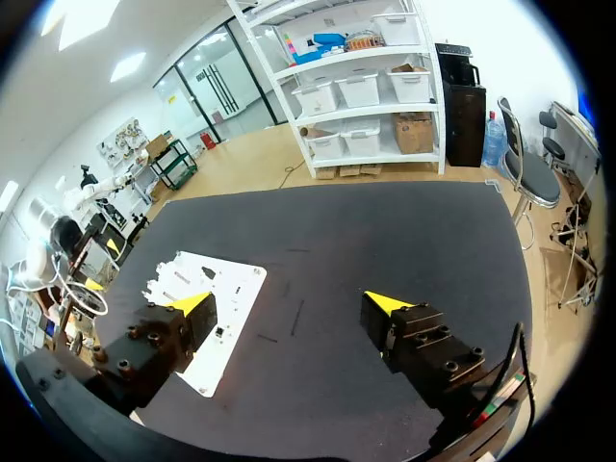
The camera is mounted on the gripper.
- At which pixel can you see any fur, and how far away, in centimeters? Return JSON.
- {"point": null, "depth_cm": null}
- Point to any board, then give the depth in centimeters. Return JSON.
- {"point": [217, 283], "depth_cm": 37.1}
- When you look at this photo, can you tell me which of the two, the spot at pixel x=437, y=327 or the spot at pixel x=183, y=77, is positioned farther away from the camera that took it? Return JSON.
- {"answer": "spot at pixel x=183, y=77"}
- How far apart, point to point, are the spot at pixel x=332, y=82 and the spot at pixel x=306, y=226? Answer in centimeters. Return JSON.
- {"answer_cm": 126.3}
